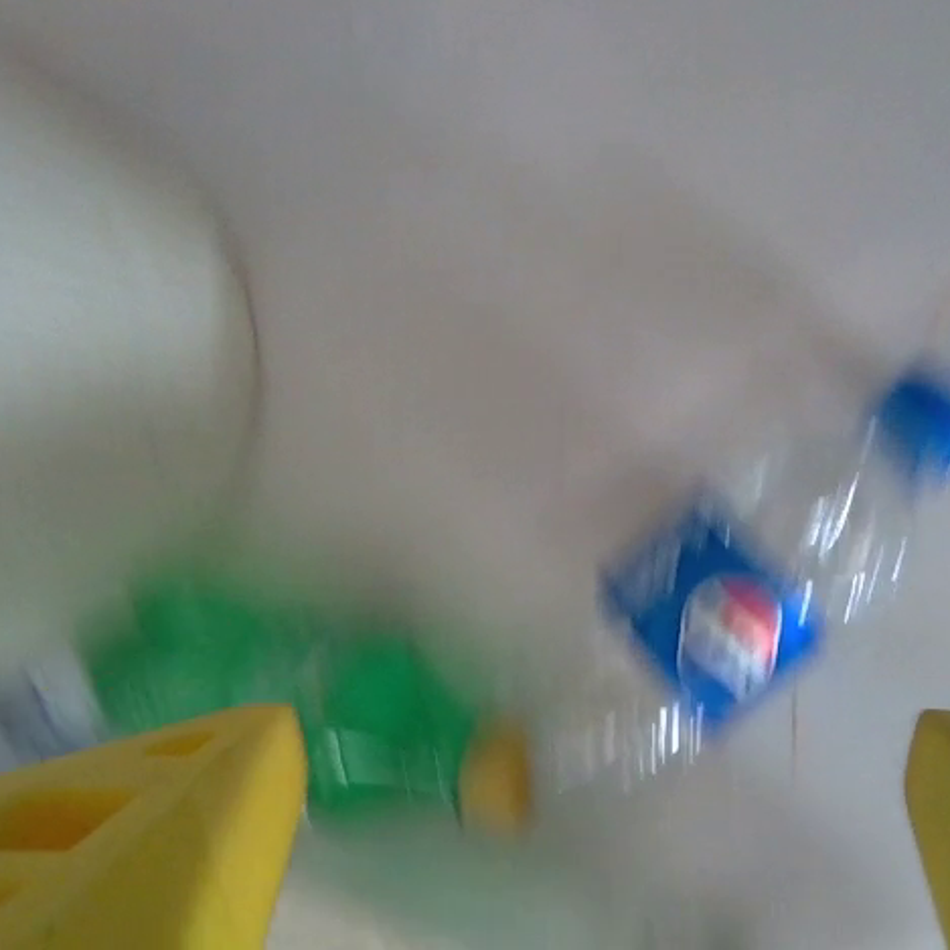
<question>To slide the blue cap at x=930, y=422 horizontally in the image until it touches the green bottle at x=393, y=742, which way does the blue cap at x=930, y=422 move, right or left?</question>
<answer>Left.</answer>
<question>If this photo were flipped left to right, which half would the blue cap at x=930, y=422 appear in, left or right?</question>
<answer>Left.</answer>
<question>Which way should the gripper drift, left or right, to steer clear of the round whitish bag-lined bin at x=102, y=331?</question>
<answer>Right.</answer>
